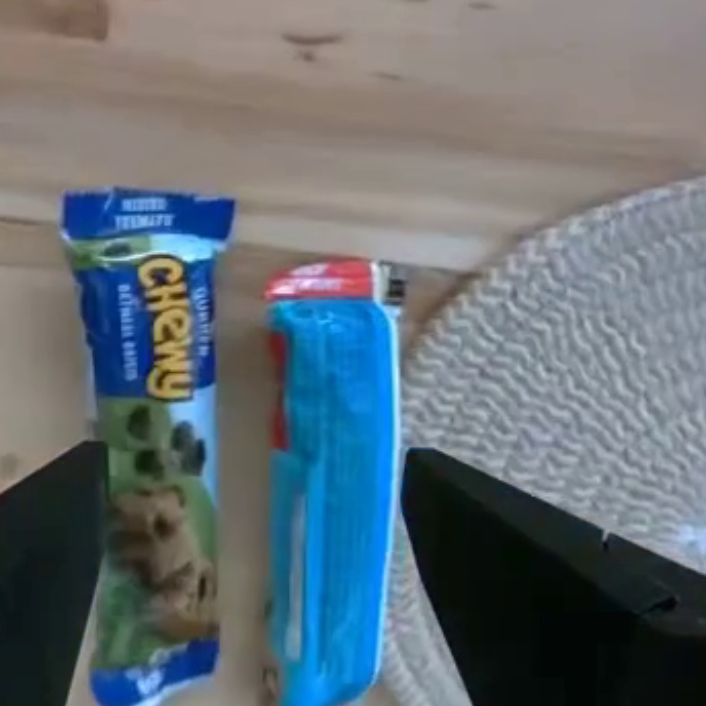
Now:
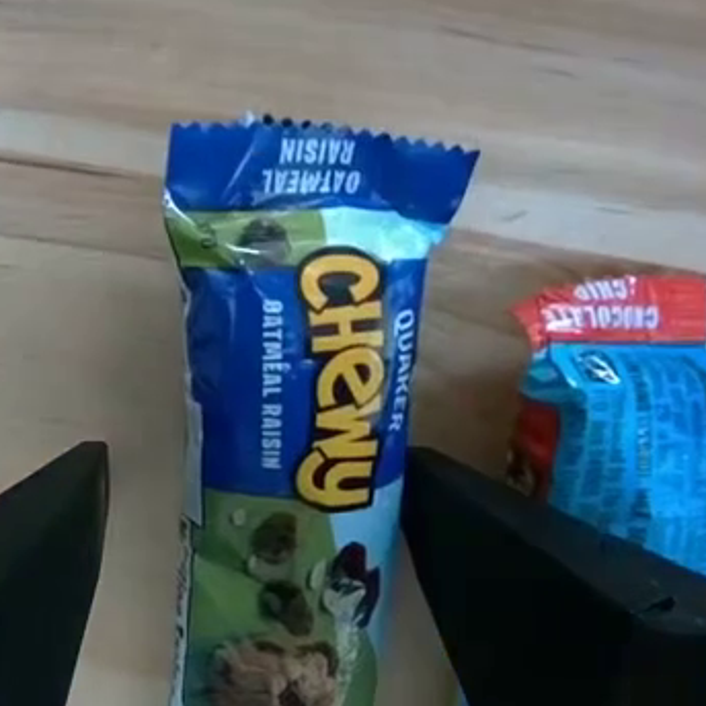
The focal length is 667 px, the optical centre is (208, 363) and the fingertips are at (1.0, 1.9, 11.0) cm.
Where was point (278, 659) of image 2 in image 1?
[149, 499]
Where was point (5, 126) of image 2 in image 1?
out of view
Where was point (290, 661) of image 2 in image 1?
[156, 499]
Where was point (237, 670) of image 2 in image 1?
[126, 511]
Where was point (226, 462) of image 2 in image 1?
[107, 379]
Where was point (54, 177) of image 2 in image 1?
out of view
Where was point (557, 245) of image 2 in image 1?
[292, 248]
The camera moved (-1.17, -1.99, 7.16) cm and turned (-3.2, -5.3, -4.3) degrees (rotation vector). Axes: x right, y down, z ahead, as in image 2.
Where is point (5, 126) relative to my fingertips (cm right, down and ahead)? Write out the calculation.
Match in image 1: out of view, so can't triangulate
Depth ≈ 9.8 cm
Right of the camera = (x − centre x) × depth / focal length = (5 − 208) × 9.8 / 667 = -3.0 cm
Down from the camera = (y − centre y) × depth / focal length = (126 − 363) × 9.8 / 667 = -3.5 cm
Offset = (right, down, depth) − fingertips = (-3.0, -3.5, 9.8) − (1.0, 1.9, 11.0) = (-4.0, -5.4, -1.2) cm
If I closed now, would that point be between the fingertips? no
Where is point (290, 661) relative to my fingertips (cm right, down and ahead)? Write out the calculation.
Match in image 1: (156, 499)
Lens distortion: small
With the camera's turn undone = (156, 499) rotated by (3.2, 5.3, 4.3) degrees = (209, 458)
Disparity in y = 458 − 661 = -203 px
Pixels from centre = 458 − 363 = 95 px
Depth = (focal length × move down − pixels from centre × move ahead) / disparity = (667 × (-1.99) − 95 × 7.16) / (-203) = (-1327.33 − 680.2) / (-203) = -2007.53 / (-203) = 9.9 cm
Right of the camera = (x − centre x) × depth / focal length = (290 − 208) × 9.9 / 667 = 1.2 cm
Down from the camera = (y − centre y) × depth / focal length = (661 − 363) × 9.9 / 667 = 4.4 cm
Offset = (right, down, depth) − fingertips = (1.2, 4.4, 9.9) − (1.0, 1.9, 11.0) = (0.2, 2.5, -1.1) cm
If I closed now, would that point be between the fingertips? no
